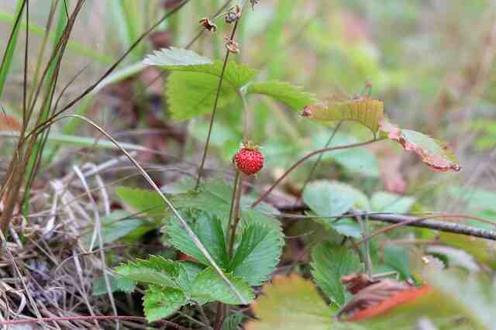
Find the real distance, not the image one, between the strawberry stem at (213, 111) and the trifoliate leaf at (198, 81). Measure in millimetres. Answer: Somewhere around 20 millimeters.
Compute the depth of the hairy stem at (307, 158) in camera coordinates. Measure in millimetres. Answer: That's 314 millimeters.
Could you estimate how far the strawberry stem at (213, 111) is from the camera in millimetres? Answer: Maybe 316 millimeters.
please estimate depth for the thin stem at (167, 201)
Measure in millimetres. Answer: Somewhere near 293 millimeters.
Figure out the depth difference between the surface at (494, 204) and the closer trifoliate leaf at (198, 81)
Measure in millimetres. Answer: Just about 83 millimeters.
Which of the surface at (323, 201) and the surface at (130, 269) is at the front, depth-wise? Answer: It looks like the surface at (130, 269) is nearer.
